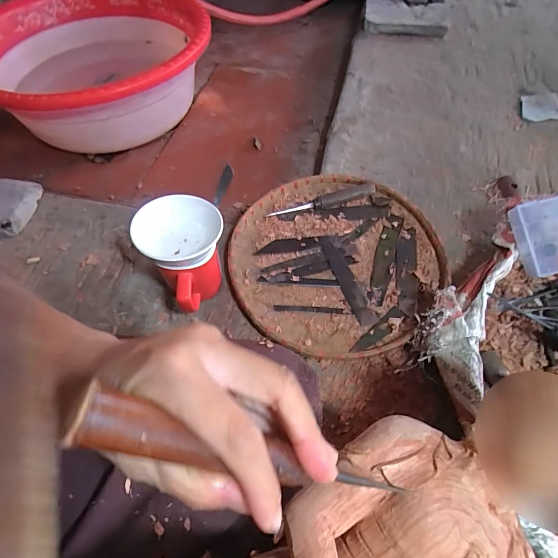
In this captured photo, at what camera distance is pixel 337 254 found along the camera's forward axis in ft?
1.66

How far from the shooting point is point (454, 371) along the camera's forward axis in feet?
1.16

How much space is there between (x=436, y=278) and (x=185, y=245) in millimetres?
328

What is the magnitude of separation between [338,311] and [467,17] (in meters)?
0.76

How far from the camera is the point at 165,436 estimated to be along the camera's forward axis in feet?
0.44

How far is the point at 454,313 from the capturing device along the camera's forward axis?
38.2 centimetres

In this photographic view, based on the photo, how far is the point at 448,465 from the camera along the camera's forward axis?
8.61 inches

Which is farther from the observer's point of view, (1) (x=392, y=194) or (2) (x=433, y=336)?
(1) (x=392, y=194)

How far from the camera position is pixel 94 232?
21.60 inches

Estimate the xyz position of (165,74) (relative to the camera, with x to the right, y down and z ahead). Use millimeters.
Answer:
(-187, -336, 587)

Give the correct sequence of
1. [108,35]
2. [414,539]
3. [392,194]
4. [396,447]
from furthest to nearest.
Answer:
[108,35]
[392,194]
[396,447]
[414,539]

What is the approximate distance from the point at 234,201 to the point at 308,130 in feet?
0.75

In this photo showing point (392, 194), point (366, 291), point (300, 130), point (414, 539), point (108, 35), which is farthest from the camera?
point (108, 35)

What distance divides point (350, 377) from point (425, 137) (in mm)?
448

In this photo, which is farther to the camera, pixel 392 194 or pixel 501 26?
pixel 501 26

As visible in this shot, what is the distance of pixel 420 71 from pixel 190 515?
2.681ft

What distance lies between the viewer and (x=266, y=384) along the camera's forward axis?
0.531ft

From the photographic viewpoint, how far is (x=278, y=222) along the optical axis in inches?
21.24

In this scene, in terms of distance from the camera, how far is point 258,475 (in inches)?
5.42

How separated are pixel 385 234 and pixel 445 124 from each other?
10.98 inches

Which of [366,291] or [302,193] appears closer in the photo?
[366,291]

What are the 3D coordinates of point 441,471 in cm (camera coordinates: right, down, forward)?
(9.7, 11.5, 21.4)

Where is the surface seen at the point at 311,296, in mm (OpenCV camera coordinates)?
(43, 24, 475)
